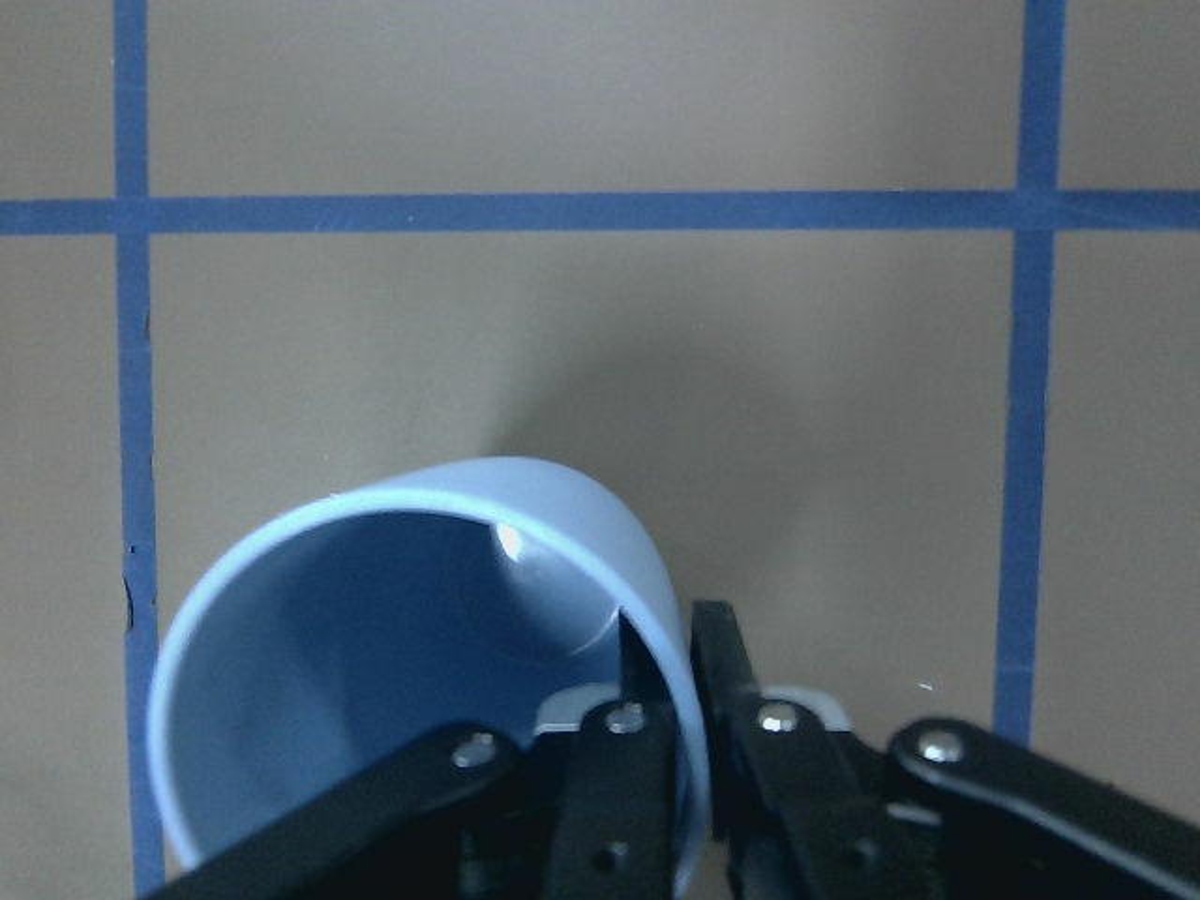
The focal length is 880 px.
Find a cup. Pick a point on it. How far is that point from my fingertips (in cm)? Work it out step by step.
Where the fingertips would meet: at (678, 660), depth ≈ 15.9 cm
Cup: at (464, 589), depth ≈ 23.1 cm
Ahead = object depth - fingertip depth = 23.1 - 15.9 = 7.2 cm
Right of the fingertips ≈ -5.1 cm
Down from the fingertips ≈ -0.1 cm
Distance = √(ahead² + right² + down²) = √(7.2² + (-5.1)² + (-0.1)²) = 8.8 cm
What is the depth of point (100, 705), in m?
0.25
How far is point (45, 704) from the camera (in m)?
0.26
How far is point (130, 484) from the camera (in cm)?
24.7
